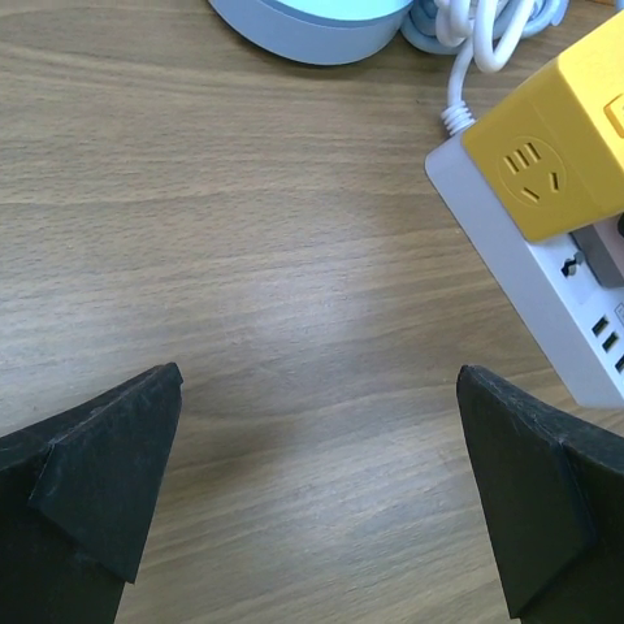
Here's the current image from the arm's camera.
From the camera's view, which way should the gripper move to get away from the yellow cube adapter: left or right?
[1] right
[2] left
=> 2
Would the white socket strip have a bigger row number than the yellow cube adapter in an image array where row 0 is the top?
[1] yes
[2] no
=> 1
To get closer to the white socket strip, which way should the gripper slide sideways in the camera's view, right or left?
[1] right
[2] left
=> 1
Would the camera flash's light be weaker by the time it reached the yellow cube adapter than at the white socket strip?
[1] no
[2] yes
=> 1
